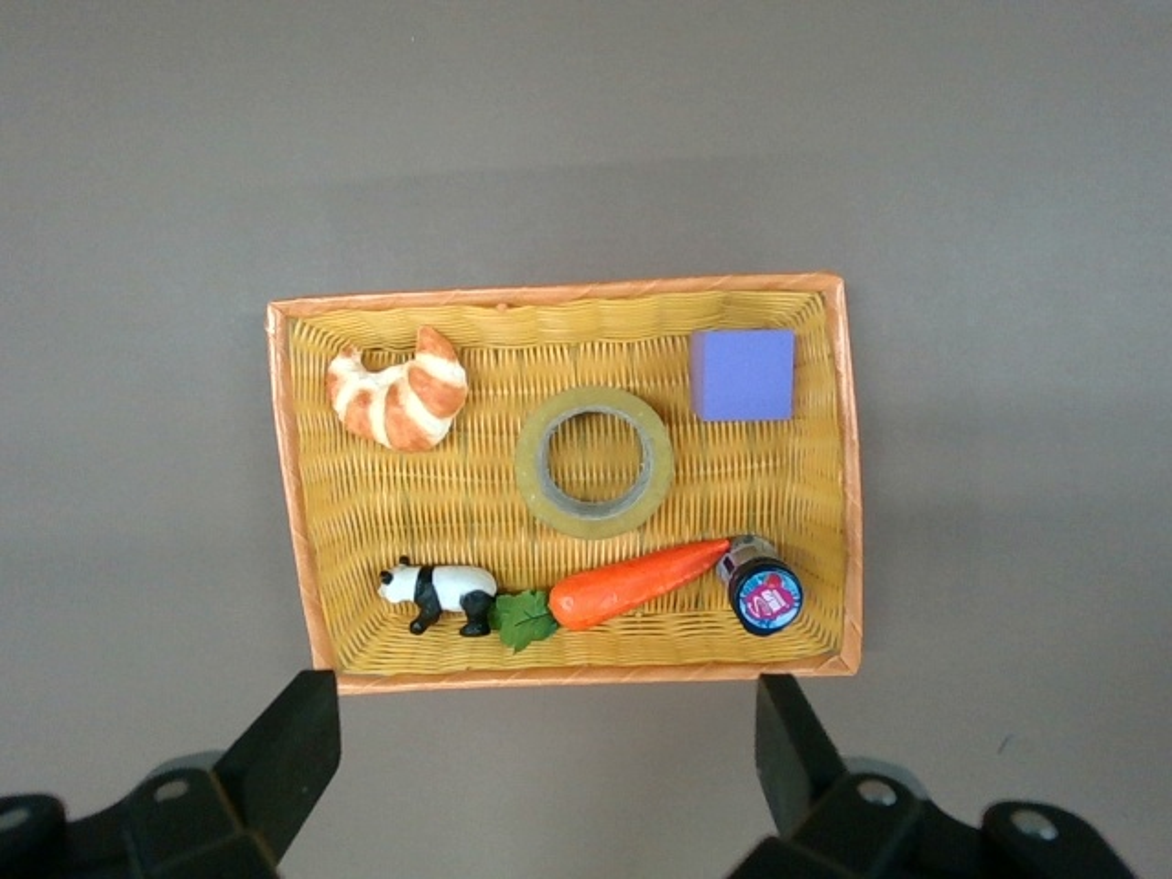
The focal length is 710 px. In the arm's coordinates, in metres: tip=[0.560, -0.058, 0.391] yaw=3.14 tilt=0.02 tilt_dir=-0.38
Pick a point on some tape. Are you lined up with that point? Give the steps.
Tape: pixel (592, 520)
Where the gripper would land: (586, 486)
Gap right in the picture ~ 0.005 m
Gap up in the picture ~ -0.019 m
Picture right, in the arm's axes = (cos(yaw), sin(yaw)) = (cos(3.14), sin(3.14)) = (-1.000, 0.002)
Picture up, in the arm's axes = (-sin(yaw), cos(yaw)) = (-0.002, -1.000)
Move = gap right * picture right + gap up * picture up = 0.005 * (-1.000, 0.002) + (-0.019) * (-0.002, -1.000) = (-0.005, 0.019) m
Target = tip + move = (0.560, -0.058) + (-0.005, 0.019) = (0.555, -0.039) m
Distance to move = sqrt((-0.005)**2 + 0.019**2) = 0.01965 m
Lined up (within 0.02 m)? 0.01965 < 0.02, so yes
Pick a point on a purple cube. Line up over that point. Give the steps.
Purple cube: pixel (742, 367)
Where the gripper would land: (586, 486)
Gap right in the picture ~ 0.108 m
Gap up in the picture ~ 0.087 m
Picture right, in the arm's axes = (cos(yaw), sin(yaw)) = (cos(3.14), sin(3.14)) = (-1.000, 0.002)
Picture up, in the arm's axes = (-sin(yaw), cos(yaw)) = (-0.002, -1.000)
Move = gap right * picture right + gap up * picture up = 0.108 * (-1.000, 0.002) + 0.087 * (-0.002, -1.000) = (-0.108, -0.087) m
Target = tip + move = (0.560, -0.058) + (-0.108, -0.087) = (0.452, -0.145) m
Distance to move = sqrt((-0.108)**2 + (-0.087)**2) = 0.139 m
Lined up to begin with (within 0.02 m)? 0.139 >= 0.02, so no
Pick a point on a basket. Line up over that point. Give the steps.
Basket: pixel (779, 480)
Where the gripper would land: (586, 486)
Gap right in the picture ~ 0.148 m
Gap up in the picture ~ 0.001 m
Picture right, in the arm's axes = (cos(yaw), sin(yaw)) = (cos(3.14), sin(3.14)) = (-1.000, 0.002)
Picture up, in the arm's axes = (-sin(yaw), cos(yaw)) = (-0.002, -1.000)
Move = gap right * picture right + gap up * picture up = 0.148 * (-1.000, 0.002) + 0.001 * (-0.002, -1.000) = (-0.148, -0.001) m
Target = tip + move = (0.560, -0.058) + (-0.148, -0.001) = (0.412, -0.059) m
Distance to move = sqrt((-0.148)**2 + (-0.001)**2) = 0.148 m
Lined up to begin with (within 0.02 m)? 0.148 >= 0.02, so no
